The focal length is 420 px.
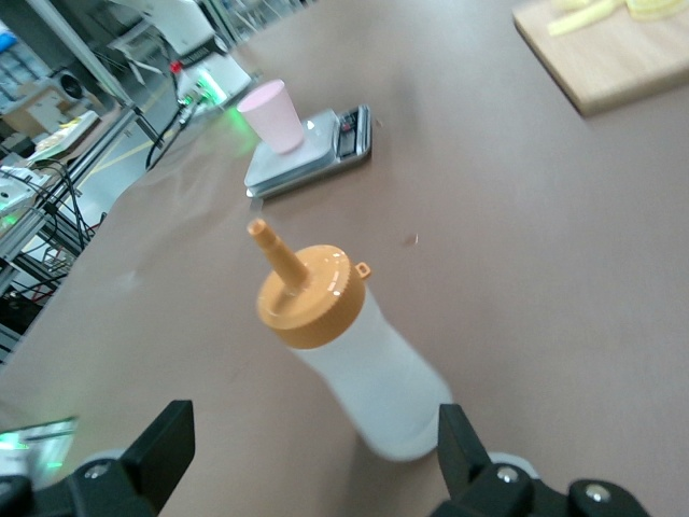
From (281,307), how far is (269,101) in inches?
17.64

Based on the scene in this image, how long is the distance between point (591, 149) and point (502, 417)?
0.288 metres

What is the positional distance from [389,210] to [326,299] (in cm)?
31.1

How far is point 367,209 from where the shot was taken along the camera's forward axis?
0.506 meters

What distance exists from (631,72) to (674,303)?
289 millimetres

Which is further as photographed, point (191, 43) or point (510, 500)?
point (191, 43)

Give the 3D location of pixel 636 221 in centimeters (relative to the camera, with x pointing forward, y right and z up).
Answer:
(33.3, 23.4, 3.1)

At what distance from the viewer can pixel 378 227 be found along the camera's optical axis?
473 mm

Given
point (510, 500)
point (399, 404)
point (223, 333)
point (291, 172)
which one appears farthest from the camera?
point (291, 172)

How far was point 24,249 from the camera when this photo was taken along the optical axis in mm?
1437

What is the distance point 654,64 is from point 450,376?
0.397 metres

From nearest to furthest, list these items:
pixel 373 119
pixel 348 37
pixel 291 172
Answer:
pixel 291 172 < pixel 373 119 < pixel 348 37

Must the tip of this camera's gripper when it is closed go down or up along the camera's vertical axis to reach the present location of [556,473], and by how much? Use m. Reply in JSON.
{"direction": "down", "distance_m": 0.066}

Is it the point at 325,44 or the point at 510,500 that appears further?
the point at 325,44

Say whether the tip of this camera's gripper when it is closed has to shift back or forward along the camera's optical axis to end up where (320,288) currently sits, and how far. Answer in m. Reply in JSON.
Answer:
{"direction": "forward", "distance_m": 0.031}

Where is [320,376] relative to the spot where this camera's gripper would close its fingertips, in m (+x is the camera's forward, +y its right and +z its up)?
(0.203, -0.013, -0.042)

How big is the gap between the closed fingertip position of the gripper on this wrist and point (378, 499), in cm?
15.3

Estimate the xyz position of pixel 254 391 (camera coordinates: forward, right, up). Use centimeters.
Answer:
(38.8, -8.6, -12.2)

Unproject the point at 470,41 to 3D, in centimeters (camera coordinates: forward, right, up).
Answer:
(70.8, 21.2, 37.4)

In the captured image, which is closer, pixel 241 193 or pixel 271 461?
pixel 271 461

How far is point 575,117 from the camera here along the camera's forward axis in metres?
0.453

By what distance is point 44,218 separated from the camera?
1.424 meters

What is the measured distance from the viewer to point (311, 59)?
1052 millimetres

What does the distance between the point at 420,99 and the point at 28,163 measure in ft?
5.751

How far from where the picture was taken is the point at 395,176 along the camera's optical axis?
530 mm

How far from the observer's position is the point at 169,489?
0.129 metres

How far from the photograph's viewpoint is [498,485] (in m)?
0.100
